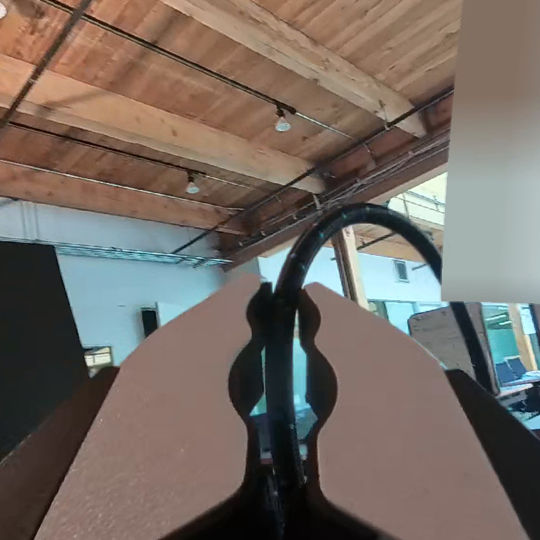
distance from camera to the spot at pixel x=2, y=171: 449 cm
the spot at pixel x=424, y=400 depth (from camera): 8 cm
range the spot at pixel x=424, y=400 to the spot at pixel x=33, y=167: 514 cm
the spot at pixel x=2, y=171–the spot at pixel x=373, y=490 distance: 503 cm
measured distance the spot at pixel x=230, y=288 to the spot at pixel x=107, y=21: 365 cm
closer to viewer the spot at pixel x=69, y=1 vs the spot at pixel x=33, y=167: the spot at pixel x=69, y=1
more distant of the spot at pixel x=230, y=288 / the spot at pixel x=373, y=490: the spot at pixel x=230, y=288
